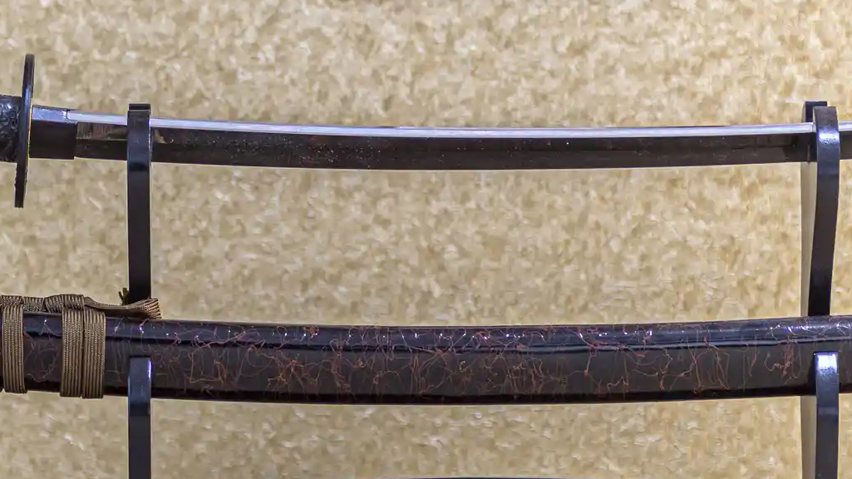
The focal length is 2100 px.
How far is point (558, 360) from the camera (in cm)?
111.4
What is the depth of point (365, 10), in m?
1.338
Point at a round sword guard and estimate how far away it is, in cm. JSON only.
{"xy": [24, 132], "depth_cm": 112.1}
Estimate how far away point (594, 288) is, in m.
1.341
